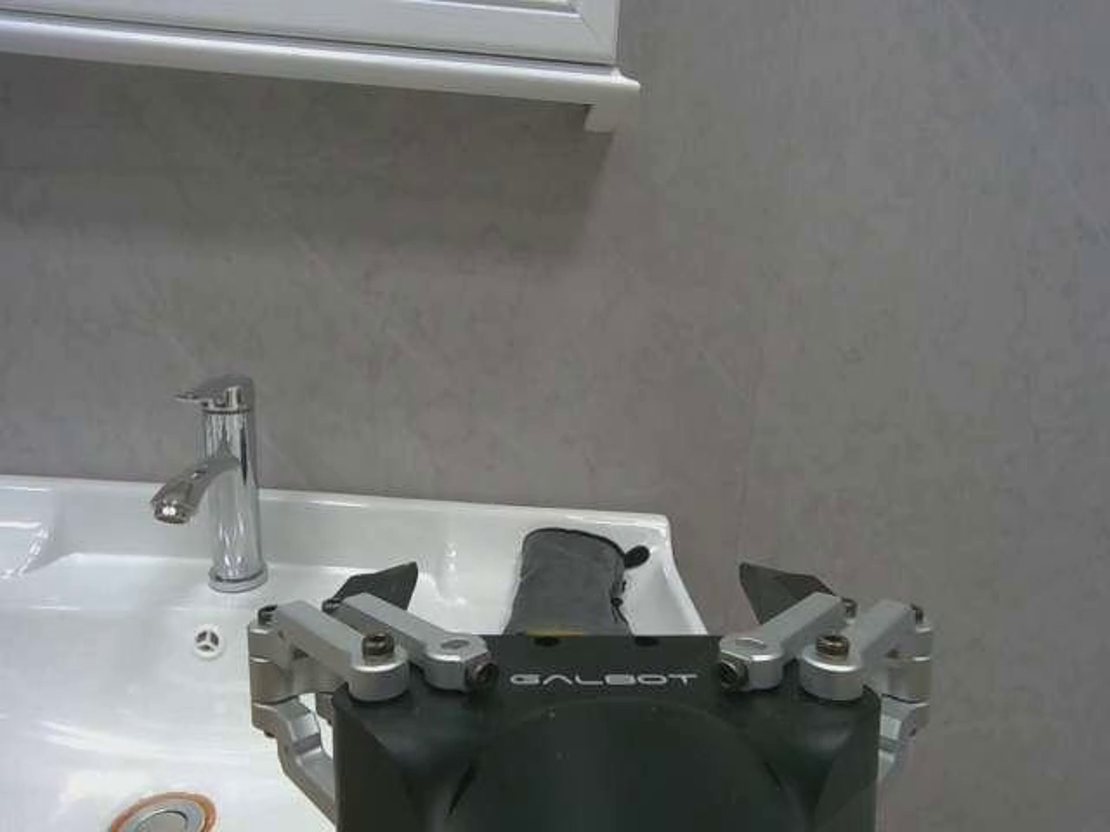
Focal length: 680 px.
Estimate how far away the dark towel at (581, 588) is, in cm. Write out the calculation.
Physical size ~ 9.3 cm
Endpoints: (517, 576), (623, 597)
Size in pixels = sqrt((623 - 517)**2 + (597 - 576)**2) = 108 px
Depth = focal length * physical size / size in pixels = 680 * 9.3 / 108 = 58.6 cm
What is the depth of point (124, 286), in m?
0.633
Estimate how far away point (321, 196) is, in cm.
62.4
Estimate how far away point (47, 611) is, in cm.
56.2
